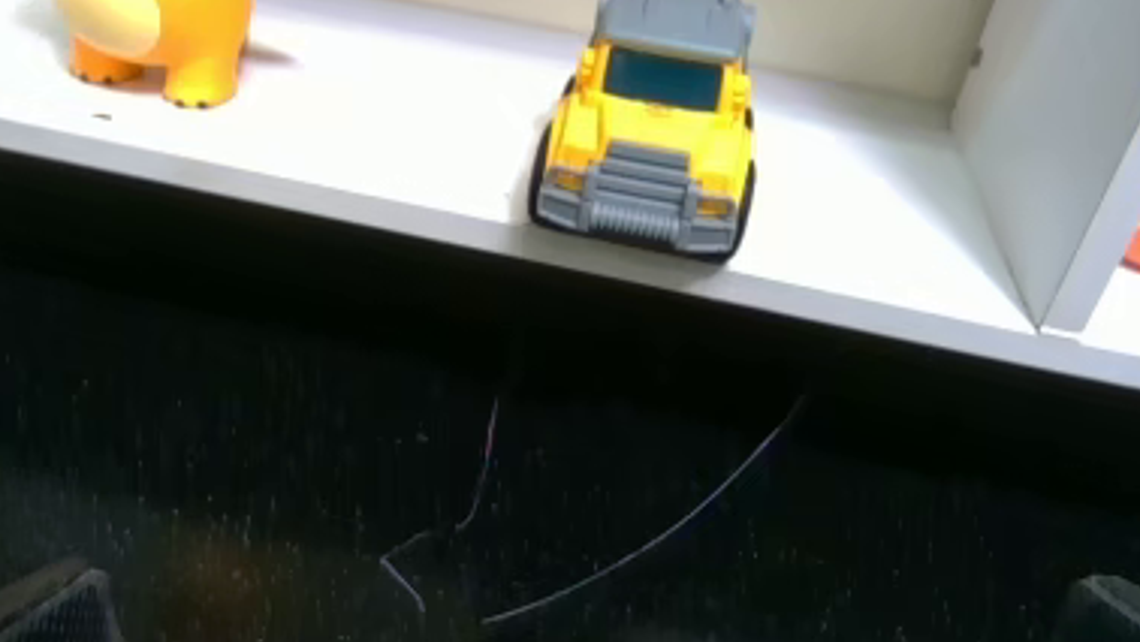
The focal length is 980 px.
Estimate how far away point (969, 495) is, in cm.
36.4
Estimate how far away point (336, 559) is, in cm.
30.5
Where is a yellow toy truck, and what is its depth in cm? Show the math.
Location: (649, 134)
Edge pixels: (568, 83), (751, 121)
Size in the image = sqrt((751 - 568)^2 + (121 - 83)^2) = 187 px
True size ≈ 5.2 cm
Distance = focal length * true size / size in the image = 980 * 5.2 / 187 = 27.3 cm
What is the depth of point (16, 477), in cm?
31.8
